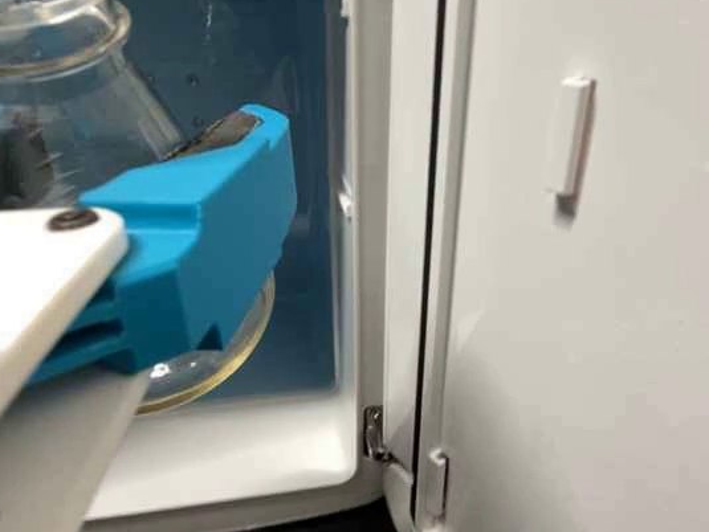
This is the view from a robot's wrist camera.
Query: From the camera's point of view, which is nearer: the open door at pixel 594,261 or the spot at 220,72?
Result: the open door at pixel 594,261
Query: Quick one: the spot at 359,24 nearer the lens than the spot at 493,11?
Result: no
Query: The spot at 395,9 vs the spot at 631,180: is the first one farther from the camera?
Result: yes
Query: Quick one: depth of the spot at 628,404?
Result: 175 millimeters
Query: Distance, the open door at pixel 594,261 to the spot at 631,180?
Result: 28 millimeters
